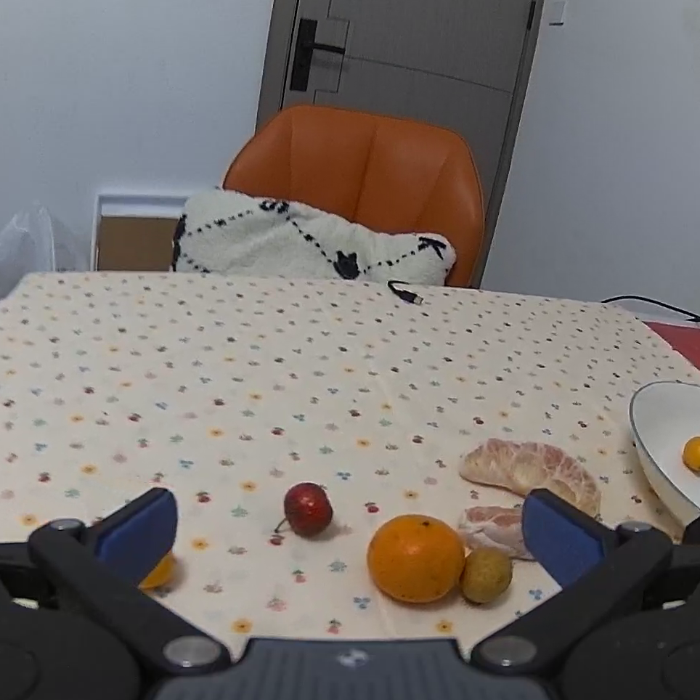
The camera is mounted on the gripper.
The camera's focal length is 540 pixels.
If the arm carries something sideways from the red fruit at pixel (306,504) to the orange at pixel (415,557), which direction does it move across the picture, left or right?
Right
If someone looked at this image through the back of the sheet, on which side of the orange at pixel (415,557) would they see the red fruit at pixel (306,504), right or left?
Right
